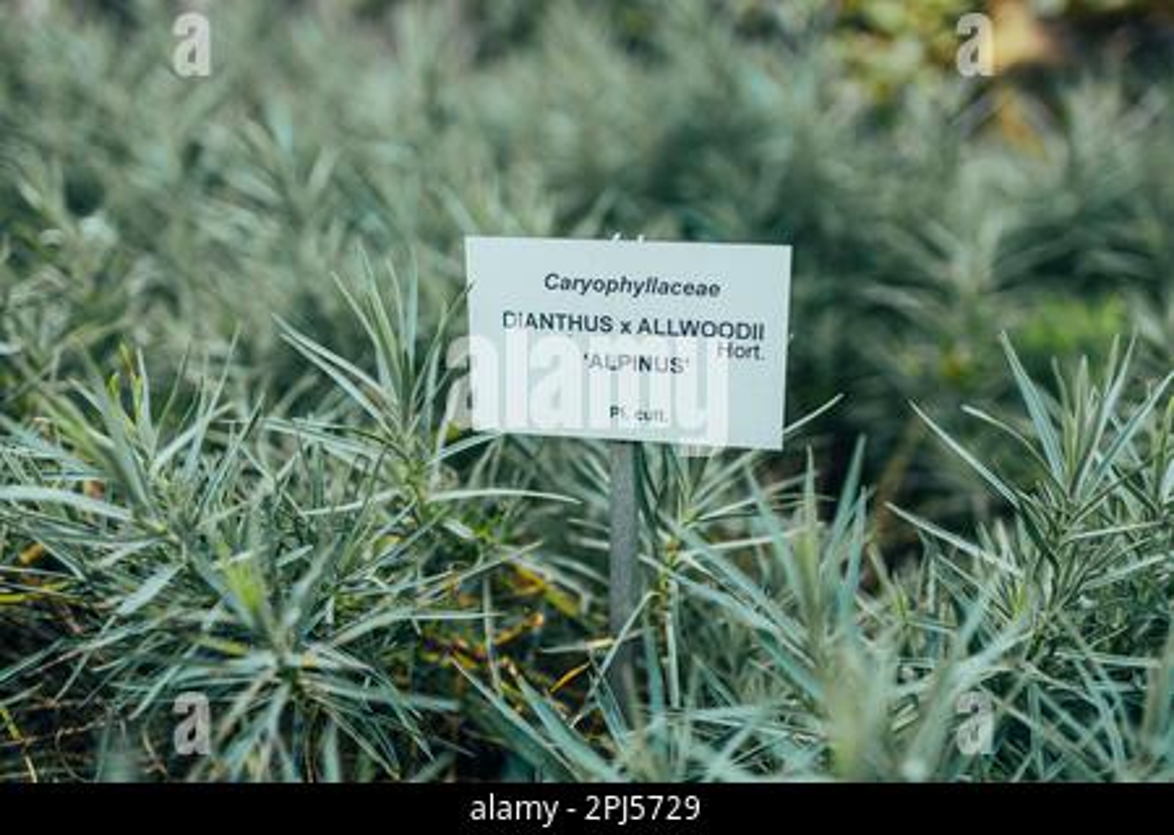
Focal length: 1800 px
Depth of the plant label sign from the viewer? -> I'd say 22.2 inches.
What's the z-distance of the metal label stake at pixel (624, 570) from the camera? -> Approximately 22.5 inches.
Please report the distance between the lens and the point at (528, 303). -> Its depth is about 22.5 inches.
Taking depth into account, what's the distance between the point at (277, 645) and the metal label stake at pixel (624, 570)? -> 4.7 inches or so.
